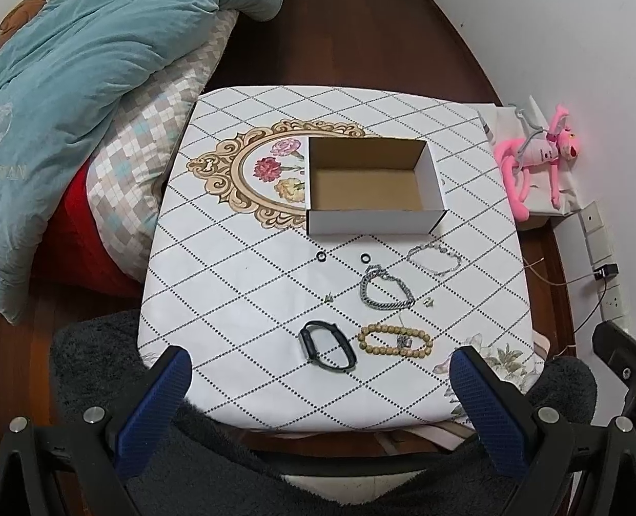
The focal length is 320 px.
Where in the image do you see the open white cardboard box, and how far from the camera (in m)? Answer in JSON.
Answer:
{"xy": [375, 230], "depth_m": 0.429}

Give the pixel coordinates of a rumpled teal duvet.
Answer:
(59, 78)

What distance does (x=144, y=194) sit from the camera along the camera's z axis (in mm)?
450

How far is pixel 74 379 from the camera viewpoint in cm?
27.1

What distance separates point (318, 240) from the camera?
43.0 centimetres

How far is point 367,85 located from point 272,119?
2.923 feet

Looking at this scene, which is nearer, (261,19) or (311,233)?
(311,233)

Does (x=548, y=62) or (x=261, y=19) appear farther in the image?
(x=261, y=19)

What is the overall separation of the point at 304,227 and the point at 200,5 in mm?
554

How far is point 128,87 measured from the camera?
42.2 centimetres

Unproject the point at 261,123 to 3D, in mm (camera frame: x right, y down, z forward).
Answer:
(-99, -235, 506)

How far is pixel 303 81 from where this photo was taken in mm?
1181

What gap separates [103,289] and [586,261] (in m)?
1.307

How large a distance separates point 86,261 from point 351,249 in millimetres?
499

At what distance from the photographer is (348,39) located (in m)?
1.330

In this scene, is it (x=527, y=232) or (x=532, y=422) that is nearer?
(x=532, y=422)

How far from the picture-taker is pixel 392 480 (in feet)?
1.092

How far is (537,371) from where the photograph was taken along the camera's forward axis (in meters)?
0.372

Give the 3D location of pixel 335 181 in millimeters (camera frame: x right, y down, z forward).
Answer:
(27, -114, 462)
